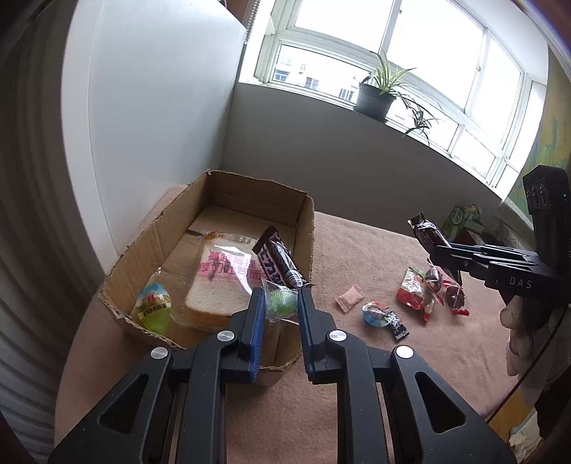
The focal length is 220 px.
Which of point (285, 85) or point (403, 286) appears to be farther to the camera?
point (285, 85)

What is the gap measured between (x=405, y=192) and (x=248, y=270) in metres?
0.882

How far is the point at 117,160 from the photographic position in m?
0.197

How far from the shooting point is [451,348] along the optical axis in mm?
228

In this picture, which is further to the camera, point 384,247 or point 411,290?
point 384,247

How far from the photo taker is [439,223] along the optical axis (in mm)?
933

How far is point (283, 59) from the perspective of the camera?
1.106m

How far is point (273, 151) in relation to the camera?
0.764 meters

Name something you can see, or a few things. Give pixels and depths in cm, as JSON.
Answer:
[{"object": "bread packet", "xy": [221, 278], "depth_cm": 20.4}, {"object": "cardboard box", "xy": [228, 257], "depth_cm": 22.3}, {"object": "small green candy", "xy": [282, 302], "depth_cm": 11.1}, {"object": "dark chocolate bar", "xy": [280, 262], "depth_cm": 19.6}, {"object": "open desk", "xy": [357, 257], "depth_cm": 34.3}]

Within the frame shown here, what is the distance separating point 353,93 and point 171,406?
5.488 ft

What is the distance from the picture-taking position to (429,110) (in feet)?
3.930

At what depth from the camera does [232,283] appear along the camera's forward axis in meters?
0.203

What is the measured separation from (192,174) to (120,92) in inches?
13.96

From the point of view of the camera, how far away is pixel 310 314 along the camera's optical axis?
0.094m

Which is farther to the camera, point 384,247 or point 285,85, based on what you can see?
point 285,85

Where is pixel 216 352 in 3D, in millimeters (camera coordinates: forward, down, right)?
(68, 41, -23)

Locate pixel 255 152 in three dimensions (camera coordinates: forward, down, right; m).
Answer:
(0.768, -0.313, -0.096)

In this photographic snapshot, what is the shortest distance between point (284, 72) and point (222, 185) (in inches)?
51.87
